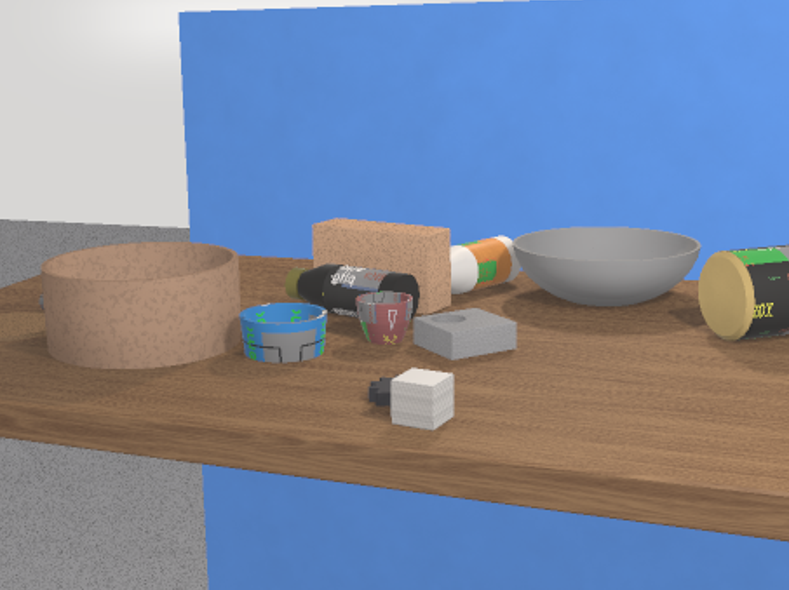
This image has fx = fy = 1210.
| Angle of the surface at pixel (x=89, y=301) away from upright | 0 degrees |
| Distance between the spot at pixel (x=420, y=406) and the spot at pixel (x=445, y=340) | 0.172 m |
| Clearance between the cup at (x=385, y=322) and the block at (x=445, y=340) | 0.005 m |
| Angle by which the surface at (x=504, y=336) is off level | 90 degrees |
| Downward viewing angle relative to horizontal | 13 degrees |
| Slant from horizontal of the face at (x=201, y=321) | 89 degrees |
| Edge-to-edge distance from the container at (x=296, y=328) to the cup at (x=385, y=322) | 0.029 m |
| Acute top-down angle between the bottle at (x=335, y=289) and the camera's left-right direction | 35 degrees |
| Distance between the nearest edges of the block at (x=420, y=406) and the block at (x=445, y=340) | 0.128 m |
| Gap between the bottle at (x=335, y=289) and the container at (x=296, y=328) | 0.068 m |
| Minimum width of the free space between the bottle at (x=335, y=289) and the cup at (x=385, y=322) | 0.010 m |
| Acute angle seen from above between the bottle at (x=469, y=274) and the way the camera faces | 45 degrees |
